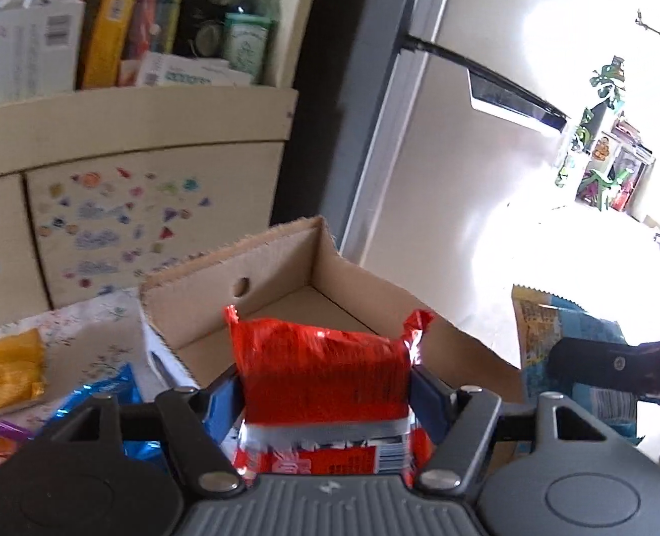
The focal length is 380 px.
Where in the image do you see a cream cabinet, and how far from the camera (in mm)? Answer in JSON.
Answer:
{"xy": [107, 146], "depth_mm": 271}

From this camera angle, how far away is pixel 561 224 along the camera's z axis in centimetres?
216.6

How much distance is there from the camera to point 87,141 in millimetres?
256

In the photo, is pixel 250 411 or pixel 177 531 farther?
pixel 250 411

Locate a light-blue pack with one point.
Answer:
(571, 332)

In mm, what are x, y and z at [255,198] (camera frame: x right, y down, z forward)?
(-84, -79, 415)

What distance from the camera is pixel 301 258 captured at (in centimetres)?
37.5

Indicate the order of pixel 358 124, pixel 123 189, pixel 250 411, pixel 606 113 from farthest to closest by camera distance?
1. pixel 606 113
2. pixel 358 124
3. pixel 123 189
4. pixel 250 411

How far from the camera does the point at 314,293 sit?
15.63 inches

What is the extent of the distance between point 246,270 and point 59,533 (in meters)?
0.287

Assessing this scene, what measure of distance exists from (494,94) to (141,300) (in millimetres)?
463

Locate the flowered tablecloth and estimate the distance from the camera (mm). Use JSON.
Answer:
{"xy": [97, 317], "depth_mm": 317}

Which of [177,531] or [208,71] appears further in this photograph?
[208,71]

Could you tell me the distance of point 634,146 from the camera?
304.9cm

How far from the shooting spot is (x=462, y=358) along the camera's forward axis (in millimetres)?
309

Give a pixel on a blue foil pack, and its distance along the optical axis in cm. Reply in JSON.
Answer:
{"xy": [127, 387], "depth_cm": 21.2}

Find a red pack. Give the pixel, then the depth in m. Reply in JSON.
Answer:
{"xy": [324, 373], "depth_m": 0.129}

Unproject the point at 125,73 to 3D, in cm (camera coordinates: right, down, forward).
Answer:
(-18.3, -17.8, 26.9)

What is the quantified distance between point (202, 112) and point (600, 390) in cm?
36.0

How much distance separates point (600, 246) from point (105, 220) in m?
2.823

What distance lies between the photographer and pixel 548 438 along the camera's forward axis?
67mm

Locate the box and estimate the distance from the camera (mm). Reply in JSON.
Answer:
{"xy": [279, 267], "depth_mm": 354}

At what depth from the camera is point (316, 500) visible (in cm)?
5.5
